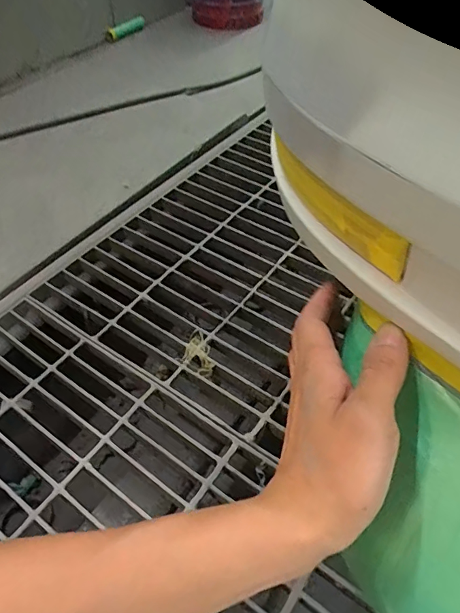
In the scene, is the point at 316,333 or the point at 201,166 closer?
the point at 316,333

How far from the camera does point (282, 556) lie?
0.731 ft

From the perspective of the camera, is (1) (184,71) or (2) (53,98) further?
(1) (184,71)

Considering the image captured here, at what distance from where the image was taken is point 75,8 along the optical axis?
1.36m

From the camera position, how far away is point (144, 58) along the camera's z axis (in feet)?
5.28

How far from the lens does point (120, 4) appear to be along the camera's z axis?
156.0cm

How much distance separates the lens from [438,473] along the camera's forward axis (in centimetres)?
25.3

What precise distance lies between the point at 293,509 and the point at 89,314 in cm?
62.6

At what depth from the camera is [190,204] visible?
1.04 m

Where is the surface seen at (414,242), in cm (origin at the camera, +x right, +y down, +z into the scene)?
(9.1, -3.2, 22.6)

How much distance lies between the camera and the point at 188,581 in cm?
21.5

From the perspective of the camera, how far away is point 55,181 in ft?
3.17

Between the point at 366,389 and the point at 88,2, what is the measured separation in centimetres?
159.2

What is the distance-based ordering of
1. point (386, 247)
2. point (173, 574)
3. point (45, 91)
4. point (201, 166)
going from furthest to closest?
point (45, 91)
point (201, 166)
point (386, 247)
point (173, 574)

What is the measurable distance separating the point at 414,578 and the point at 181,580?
0.447ft

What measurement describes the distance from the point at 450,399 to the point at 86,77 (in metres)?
1.54

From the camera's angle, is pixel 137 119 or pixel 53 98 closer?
pixel 137 119

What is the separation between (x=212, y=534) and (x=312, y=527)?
0.160ft

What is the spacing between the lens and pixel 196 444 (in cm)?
66.7

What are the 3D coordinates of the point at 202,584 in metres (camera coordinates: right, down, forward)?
(-0.013, 0.131, 0.217)

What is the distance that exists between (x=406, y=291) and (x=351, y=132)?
0.09 meters

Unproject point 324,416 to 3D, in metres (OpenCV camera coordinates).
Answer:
(0.048, 0.056, 0.234)

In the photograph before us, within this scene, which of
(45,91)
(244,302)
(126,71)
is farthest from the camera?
(126,71)
